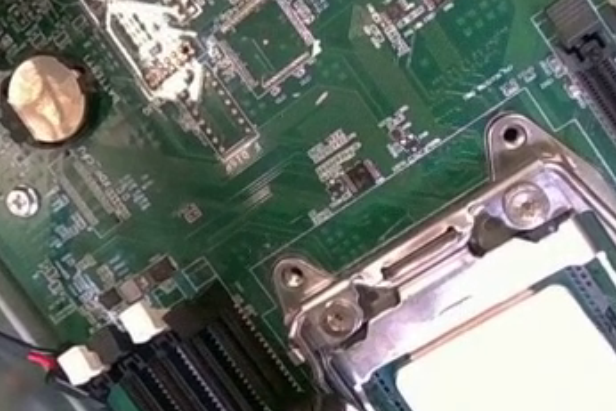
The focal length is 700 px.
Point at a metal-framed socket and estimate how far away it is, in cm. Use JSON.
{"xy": [524, 210], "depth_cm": 13.9}
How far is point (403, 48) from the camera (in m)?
0.143
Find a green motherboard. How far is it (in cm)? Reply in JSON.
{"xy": [221, 22], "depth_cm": 15.1}
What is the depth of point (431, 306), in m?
0.147
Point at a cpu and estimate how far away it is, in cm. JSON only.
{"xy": [531, 381], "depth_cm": 14.6}
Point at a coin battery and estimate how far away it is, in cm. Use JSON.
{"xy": [47, 98], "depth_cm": 16.0}
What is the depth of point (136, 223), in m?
0.168
